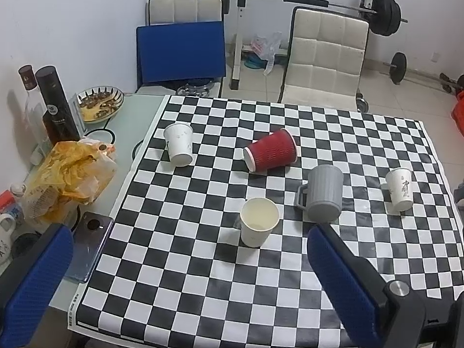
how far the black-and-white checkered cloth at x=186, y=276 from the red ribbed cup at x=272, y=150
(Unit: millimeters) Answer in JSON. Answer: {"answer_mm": 356}
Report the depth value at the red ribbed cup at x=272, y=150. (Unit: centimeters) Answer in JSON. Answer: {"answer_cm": 70.5}
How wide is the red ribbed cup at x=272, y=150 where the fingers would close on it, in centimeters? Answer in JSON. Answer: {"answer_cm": 8.5}
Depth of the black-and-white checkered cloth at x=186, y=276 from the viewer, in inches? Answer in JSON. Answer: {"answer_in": 21.7}
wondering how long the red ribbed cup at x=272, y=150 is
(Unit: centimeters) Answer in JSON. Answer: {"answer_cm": 13.1}
